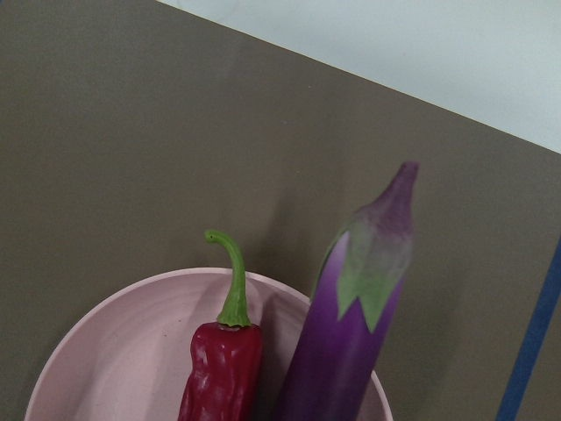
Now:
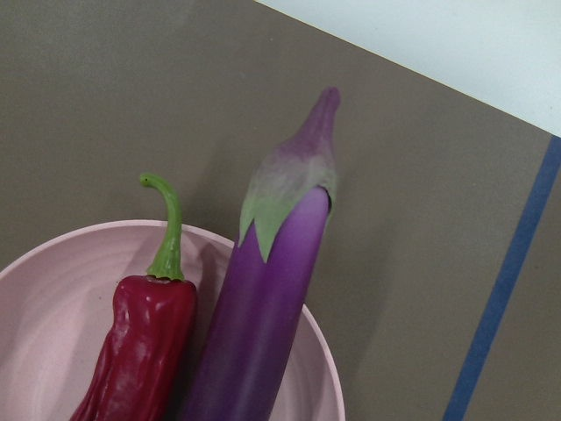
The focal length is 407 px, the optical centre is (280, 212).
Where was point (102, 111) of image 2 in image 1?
[159, 163]
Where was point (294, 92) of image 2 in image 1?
[336, 135]
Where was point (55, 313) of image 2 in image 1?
[130, 355]
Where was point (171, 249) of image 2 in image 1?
[238, 299]
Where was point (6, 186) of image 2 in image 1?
[75, 237]
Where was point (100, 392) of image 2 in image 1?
out of view
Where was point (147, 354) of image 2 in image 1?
[226, 397]
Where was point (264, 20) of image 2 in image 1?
[304, 67]
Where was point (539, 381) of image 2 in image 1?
out of view
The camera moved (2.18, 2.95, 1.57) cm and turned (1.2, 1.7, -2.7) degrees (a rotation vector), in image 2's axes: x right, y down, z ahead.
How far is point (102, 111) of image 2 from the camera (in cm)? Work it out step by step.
Same point in image 1: (159, 163)
Lens distortion: small
Without the rotation = (159, 163) rotated by (-1.2, -1.7, 2.7) degrees = (148, 165)
Shift in y = 165 - 111 = 54 px
Pixels from centre = 165 - 212 = -47 px
Depth = (focal length × move down - pixels from centre × move ahead) / shift = (407 × 2.95 - (-47) × 1.57) / 54 = (1200.65 - (-73.79)) / 54 = 1274.44 / 54 = 23.6 cm
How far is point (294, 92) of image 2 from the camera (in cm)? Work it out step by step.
Same point in image 1: (336, 135)
Lens distortion: small
Without the rotation = (336, 135) rotated by (-1.2, -1.7, 2.7) degrees = (327, 146)
Shift in y = 146 - 92 = 54 px
Pixels from centre = 146 - 212 = -66 px
Depth = (focal length × move down - pixels from centre × move ahead) / shift = (407 × 2.95 - (-66) × 1.57) / 54 = (1200.65 - (-103.62)) / 54 = 1304.27 / 54 = 24.2 cm
